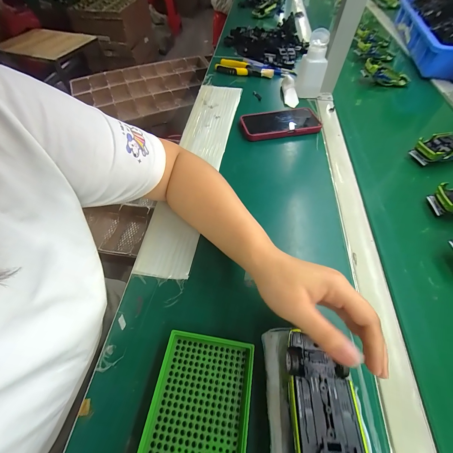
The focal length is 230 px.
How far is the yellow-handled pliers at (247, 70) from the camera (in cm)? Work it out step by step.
Edge pixels: (214, 65), (274, 73)
True span parallel to the image plane ~ 17.7 cm
Span in the image = sqrt((274 - 214)**2 + (73 - 65)**2) = 61 px
Distance from the camera = focal length * true span / span in the image = 230 * 17.7 / 61 = 66.7 cm
